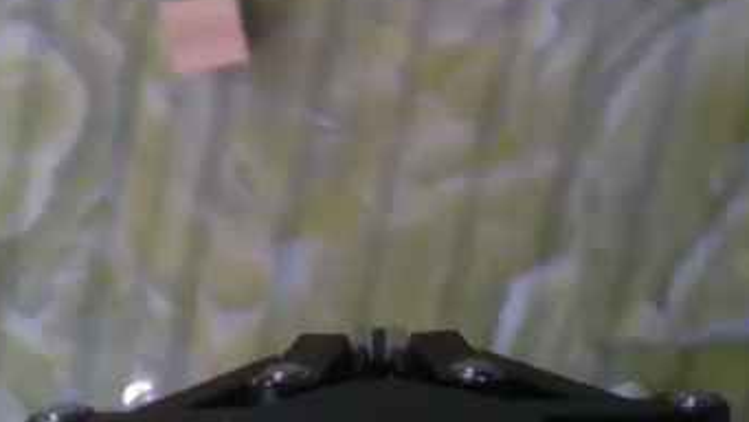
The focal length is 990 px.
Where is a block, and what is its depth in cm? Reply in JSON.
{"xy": [205, 34], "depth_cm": 40.9}
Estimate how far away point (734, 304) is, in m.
0.49
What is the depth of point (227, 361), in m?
0.45
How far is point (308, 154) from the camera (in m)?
0.44
